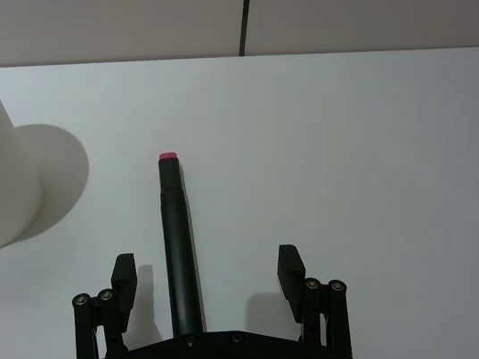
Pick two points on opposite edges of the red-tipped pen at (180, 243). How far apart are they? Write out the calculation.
Physical size ~ 1.4 cm
Opposite edges: (165, 245), (191, 242)
Size in pixels = sqrt((191 - 165)**2 + (245 - 242)**2) = 26 px
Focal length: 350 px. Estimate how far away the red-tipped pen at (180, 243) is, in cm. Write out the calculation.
Distance = focal length * physical size / size in pixels = 350 * 1.4 / 26 = 18.8 cm
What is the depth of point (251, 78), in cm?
26.7
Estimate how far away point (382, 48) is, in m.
0.285
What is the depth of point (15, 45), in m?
0.273
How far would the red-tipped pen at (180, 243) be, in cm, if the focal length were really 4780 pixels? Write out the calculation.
Distance = focal length * physical size / size in pixels = 4780 * 1.4 / 26 = 257.4 cm
